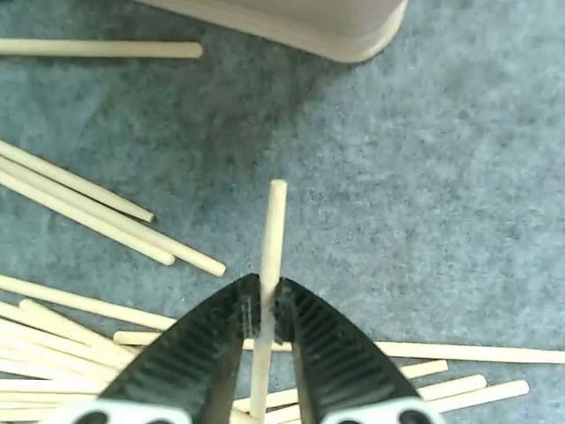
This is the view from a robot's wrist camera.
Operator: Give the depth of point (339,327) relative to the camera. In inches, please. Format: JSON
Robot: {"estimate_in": 4.1}
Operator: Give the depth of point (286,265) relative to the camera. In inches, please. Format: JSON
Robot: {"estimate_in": 6.5}
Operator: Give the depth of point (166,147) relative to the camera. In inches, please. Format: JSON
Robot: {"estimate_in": 6.3}
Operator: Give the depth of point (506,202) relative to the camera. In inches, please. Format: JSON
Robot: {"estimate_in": 6.0}
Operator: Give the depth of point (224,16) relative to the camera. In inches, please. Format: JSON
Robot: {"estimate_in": 5.6}
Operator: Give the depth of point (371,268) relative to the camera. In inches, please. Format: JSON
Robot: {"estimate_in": 6.4}
